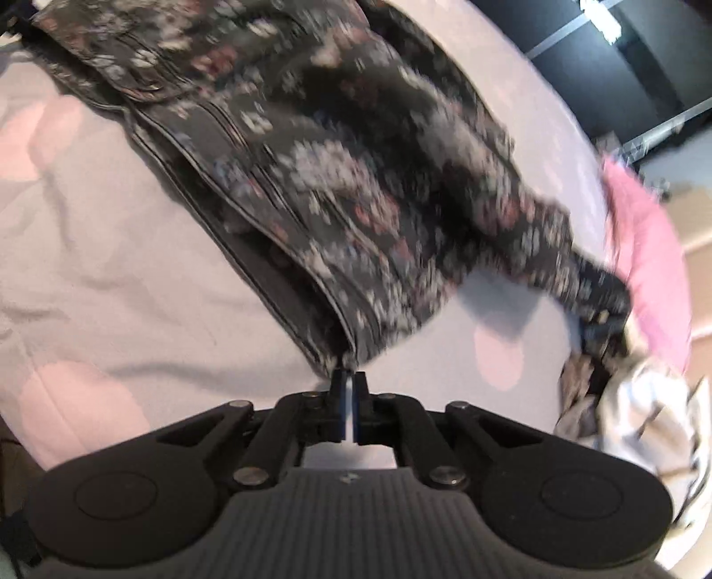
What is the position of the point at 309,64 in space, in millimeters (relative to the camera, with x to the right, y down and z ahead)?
(-30, -161, 187)

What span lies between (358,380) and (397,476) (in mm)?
60

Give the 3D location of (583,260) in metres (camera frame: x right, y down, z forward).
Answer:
(0.265, -0.045, 0.316)

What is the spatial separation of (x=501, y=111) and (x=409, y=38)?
251 millimetres

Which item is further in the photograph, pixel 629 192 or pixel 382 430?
pixel 629 192

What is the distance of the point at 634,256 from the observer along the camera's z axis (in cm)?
58.6

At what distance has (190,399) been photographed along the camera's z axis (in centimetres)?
13.9

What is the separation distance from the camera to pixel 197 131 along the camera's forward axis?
0.162 m

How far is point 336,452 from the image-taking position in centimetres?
17.1

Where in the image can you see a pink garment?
(644, 267)

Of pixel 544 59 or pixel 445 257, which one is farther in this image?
pixel 544 59

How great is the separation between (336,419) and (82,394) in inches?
4.80

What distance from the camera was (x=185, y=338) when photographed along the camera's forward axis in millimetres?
145

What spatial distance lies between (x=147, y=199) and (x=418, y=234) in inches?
7.17

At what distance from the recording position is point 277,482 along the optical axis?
0.056 meters

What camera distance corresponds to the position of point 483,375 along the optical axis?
9.82 inches

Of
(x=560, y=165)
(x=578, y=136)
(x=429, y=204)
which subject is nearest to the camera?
(x=429, y=204)

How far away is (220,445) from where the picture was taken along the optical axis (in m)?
0.065
